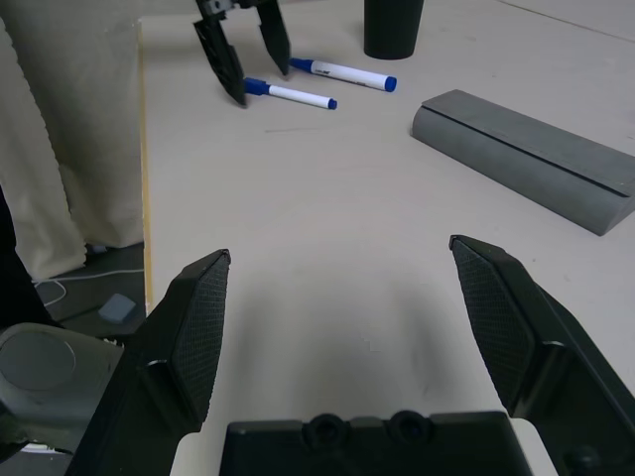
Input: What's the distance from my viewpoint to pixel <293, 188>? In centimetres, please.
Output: 27.9
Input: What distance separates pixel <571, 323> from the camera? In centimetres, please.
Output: 8.1
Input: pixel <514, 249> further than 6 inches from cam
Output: yes
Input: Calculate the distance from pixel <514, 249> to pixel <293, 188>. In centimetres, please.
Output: 14.8
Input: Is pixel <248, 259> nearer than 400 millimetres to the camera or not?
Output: yes
